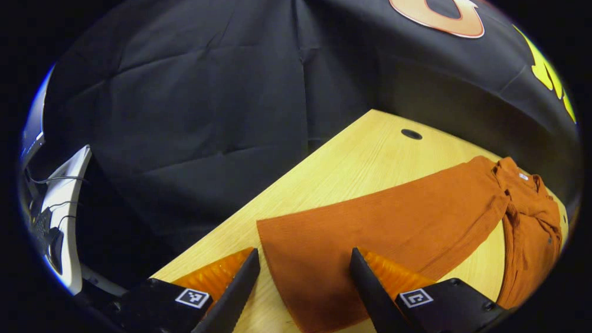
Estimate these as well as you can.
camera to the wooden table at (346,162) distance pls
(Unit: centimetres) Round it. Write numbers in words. Twenty-six centimetres.
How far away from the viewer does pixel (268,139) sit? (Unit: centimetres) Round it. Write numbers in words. Fifty-seven centimetres.
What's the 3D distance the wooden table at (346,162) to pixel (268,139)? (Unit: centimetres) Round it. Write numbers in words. Thirty-five centimetres.
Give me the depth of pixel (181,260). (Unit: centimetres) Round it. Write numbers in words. Fourteen centimetres.
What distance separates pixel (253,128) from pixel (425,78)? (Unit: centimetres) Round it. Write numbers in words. Fifty-one centimetres.
